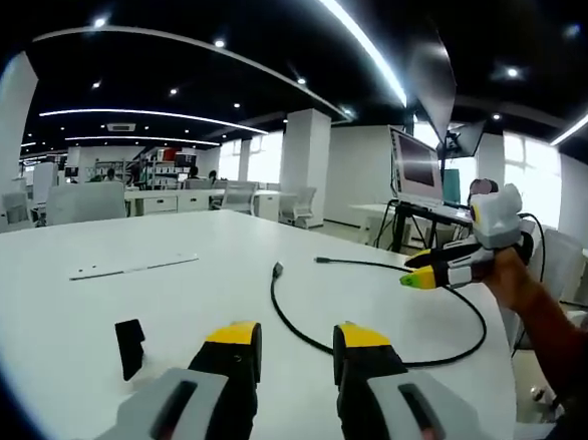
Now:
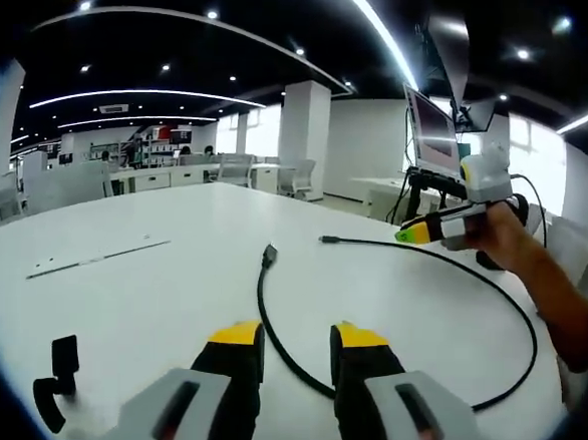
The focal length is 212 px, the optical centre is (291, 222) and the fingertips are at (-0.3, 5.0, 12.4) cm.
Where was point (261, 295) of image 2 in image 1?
[275, 298]
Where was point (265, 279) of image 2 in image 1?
[275, 287]
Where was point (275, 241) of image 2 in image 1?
[281, 260]
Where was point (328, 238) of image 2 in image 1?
[321, 258]
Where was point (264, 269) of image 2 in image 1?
[274, 279]
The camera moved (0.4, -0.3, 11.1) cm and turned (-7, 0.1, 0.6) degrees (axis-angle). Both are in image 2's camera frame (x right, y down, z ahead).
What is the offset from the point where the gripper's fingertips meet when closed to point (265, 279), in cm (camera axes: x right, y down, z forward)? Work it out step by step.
Match in image 1: (275, 287)
Lens distortion: too large to triangulate
Depth by eye ≈ 24.2 cm
Right of the camera ≈ -3.1 cm
Down from the camera ≈ 6.7 cm
From the fingertips = (right, down, depth) - fingertips = (-3.1, 6.7, 24.2) - (-0.3, 5.0, 12.4) = (-2.8, 1.7, 11.8) cm
Is that point where the fingertips would close? no
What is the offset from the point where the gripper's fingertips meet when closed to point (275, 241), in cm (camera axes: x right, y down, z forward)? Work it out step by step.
Match in image 1: (281, 260)
Lens distortion: small
Corrected for the turn = (281, 260) rotated by (7, -0.1, -0.6) degrees = (281, 234)
Shift in y = 234 - 241 = -7 px, too small to triangulate
Depth by eye ≈ 35.4 cm
Right of the camera = (x - centre x) · depth / focal length = (275 - 291) · 35.4 / 212 = -2.7 cm
Down from the camera = (y - centre y) · depth / focal length = (241 - 222) · 35.4 / 212 = 3.2 cm
From the fingertips = (right, down, depth) - fingertips = (-2.7, 3.2, 35.4) - (-0.3, 5.0, 12.4) = (-2.4, -1.8, 23.0) cm
Is that point where the fingertips would close? no
